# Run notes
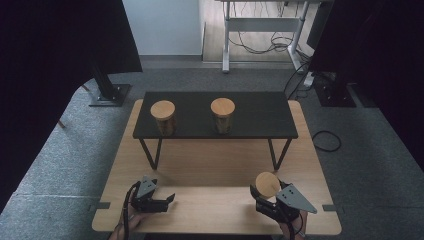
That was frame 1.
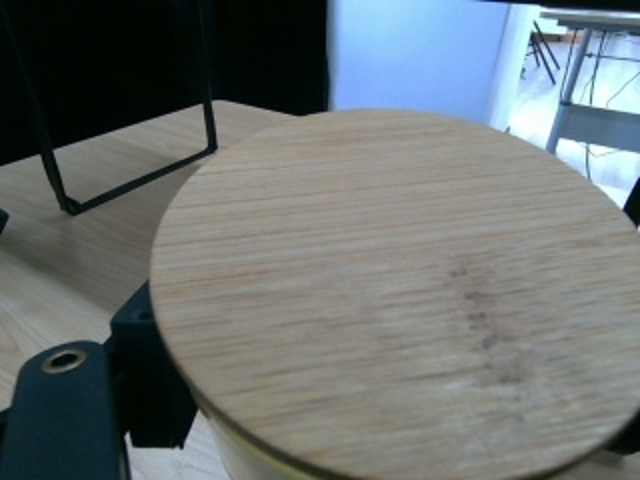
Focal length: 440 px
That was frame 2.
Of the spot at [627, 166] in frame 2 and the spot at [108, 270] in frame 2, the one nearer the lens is the spot at [108, 270] in frame 2.
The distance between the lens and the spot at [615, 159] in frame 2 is 230.9 cm.
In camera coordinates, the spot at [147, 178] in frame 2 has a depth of 48.1 cm.
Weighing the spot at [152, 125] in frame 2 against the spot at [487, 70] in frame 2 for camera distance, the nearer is the spot at [152, 125] in frame 2.
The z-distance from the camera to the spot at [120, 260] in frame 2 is 35.9 cm.
